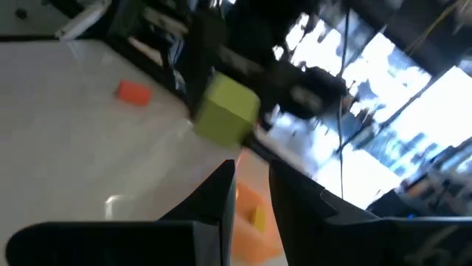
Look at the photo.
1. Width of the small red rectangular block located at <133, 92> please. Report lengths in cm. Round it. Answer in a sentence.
The width of the small red rectangular block located at <133, 92> is 4 centimeters.
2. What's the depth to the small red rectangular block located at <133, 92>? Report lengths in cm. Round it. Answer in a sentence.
The small red rectangular block located at <133, 92> lies at roughly 48 centimeters from the camera.
